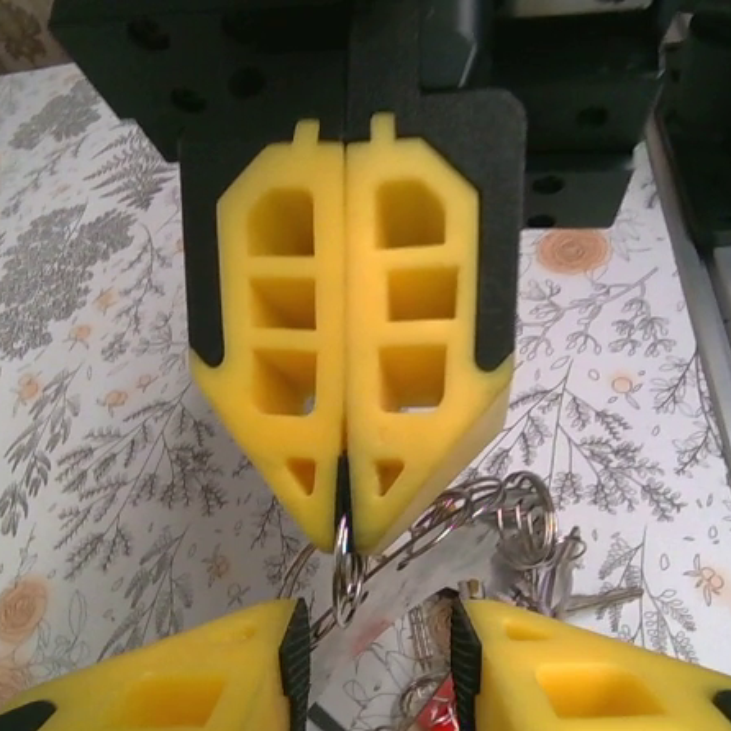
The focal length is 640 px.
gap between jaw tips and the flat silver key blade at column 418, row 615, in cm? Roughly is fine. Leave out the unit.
17
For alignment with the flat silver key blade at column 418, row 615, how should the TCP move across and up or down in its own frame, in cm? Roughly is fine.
2 right, then 12 down
